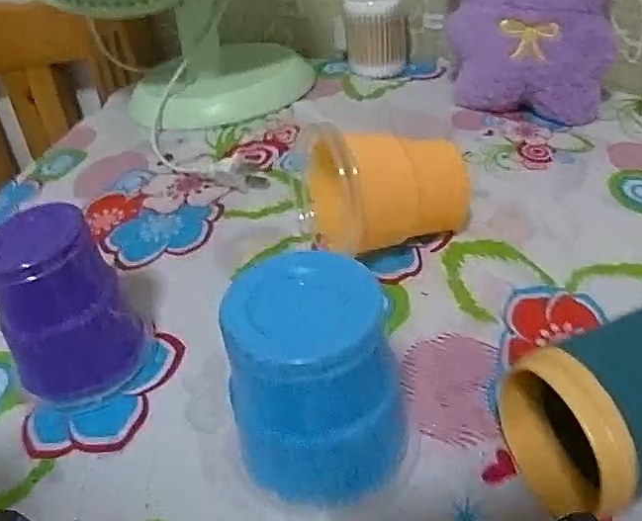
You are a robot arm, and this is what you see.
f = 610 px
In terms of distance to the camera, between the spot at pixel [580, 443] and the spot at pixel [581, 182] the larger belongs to the spot at pixel [581, 182].
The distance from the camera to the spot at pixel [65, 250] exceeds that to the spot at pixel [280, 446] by 0.044 meters.
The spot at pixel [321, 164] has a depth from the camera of 0.346 meters.
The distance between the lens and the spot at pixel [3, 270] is 0.232 meters.
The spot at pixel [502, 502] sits 0.213 meters from the camera.
